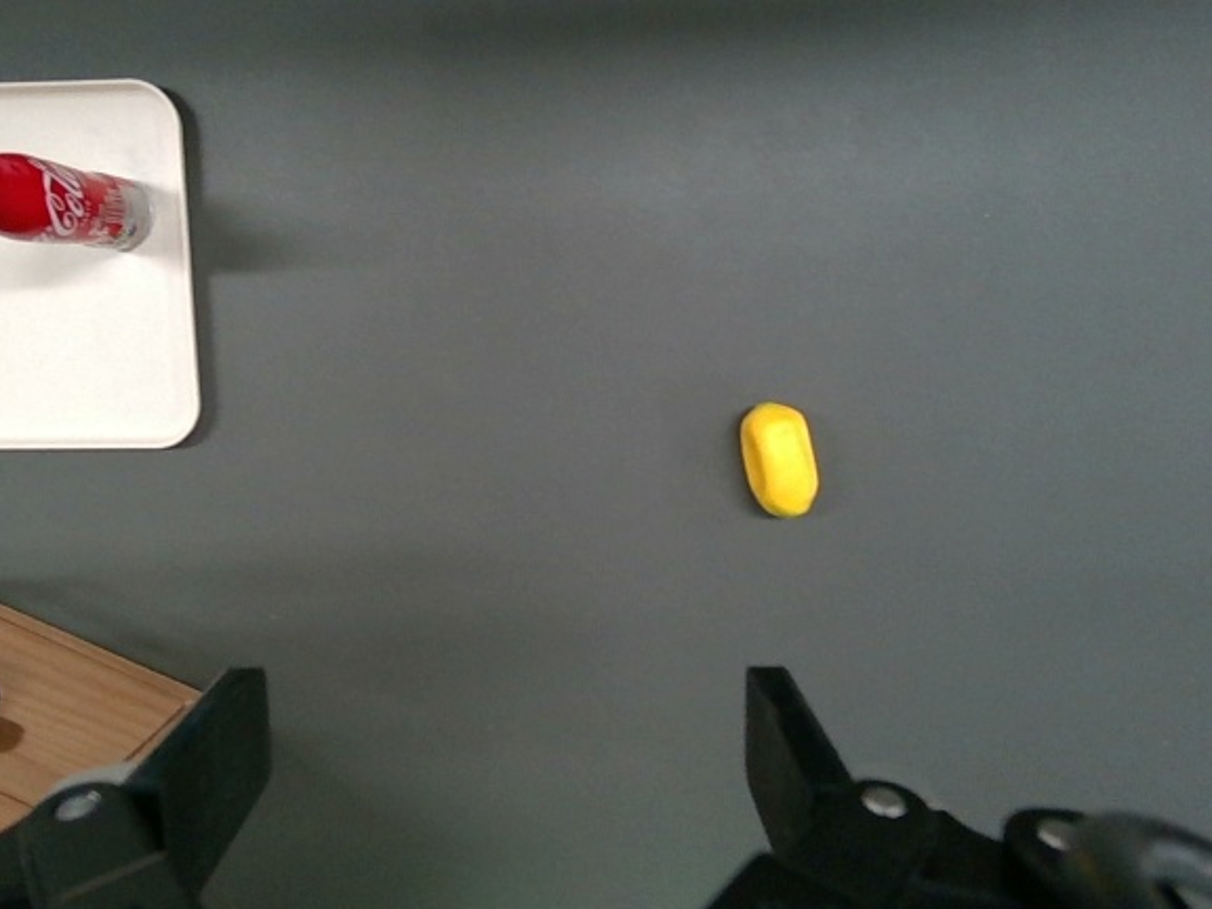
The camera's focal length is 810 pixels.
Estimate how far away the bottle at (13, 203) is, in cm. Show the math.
Physical span ≈ 4.8 cm
Edges: (6, 237), (25, 157)
Span in pixels = √((25 − 6)² + (237 − 157)²) = 82 px
Depth = focal length × physical span / span in pixels = 810 × 4.8 / 82 = 47.4 cm
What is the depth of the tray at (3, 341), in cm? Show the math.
Physical span ≈ 26.8 cm
Edges: (29, 85), (32, 447)
Span in pixels = √((32 − 29)² + (447 − 85)²) = 362 px
Depth = focal length × physical span / span in pixels = 810 × 26.8 / 362 = 60.0 cm
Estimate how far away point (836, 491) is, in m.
0.60
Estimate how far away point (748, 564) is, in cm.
60.6
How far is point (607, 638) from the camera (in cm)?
61.8
